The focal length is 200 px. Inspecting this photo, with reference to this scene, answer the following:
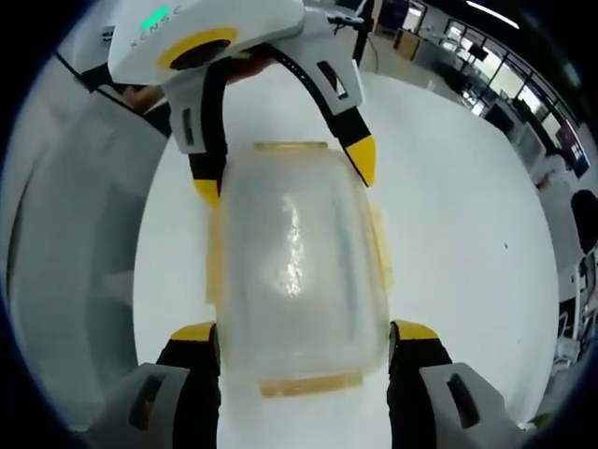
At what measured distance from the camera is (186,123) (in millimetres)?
106

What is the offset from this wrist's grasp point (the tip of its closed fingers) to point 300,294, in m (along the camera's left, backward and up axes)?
(0.012, -0.011, 0.009)

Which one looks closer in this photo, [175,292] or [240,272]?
[240,272]

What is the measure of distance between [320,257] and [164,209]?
194mm

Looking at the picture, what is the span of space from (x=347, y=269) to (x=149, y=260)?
0.691 feet

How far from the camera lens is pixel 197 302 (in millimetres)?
167

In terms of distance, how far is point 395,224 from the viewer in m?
0.215

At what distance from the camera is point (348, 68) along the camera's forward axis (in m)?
0.082

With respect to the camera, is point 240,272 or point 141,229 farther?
point 141,229

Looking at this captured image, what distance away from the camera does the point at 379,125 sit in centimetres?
28.4

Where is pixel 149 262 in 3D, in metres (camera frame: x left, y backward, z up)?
(0.172, -0.175, -0.036)

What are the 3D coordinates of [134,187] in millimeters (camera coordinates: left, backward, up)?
(263, -224, 67)

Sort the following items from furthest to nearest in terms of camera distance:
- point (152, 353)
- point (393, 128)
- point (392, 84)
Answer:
point (392, 84) > point (393, 128) > point (152, 353)

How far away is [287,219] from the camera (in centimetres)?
15.8

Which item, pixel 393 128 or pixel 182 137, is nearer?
pixel 182 137

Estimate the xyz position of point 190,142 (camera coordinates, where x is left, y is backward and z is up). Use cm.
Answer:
(8.0, -11.7, 6.3)

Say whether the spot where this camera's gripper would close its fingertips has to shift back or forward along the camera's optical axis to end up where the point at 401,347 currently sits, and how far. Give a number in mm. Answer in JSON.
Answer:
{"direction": "back", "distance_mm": 55}

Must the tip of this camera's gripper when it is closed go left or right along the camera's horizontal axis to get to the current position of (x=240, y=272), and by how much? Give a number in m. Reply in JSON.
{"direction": "left", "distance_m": 0.057}

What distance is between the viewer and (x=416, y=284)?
18.9 cm

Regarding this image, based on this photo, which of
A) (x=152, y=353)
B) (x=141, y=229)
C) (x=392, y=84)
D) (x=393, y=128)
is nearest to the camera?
(x=152, y=353)

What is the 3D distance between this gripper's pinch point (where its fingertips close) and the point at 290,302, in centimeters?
2.1

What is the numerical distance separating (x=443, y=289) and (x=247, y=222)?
0.232m

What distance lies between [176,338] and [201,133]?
12.6 cm

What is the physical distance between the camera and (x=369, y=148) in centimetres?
12.2

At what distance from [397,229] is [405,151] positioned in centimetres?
14.6

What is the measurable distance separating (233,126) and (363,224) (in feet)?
0.776

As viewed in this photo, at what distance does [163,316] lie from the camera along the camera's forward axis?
0.510 feet
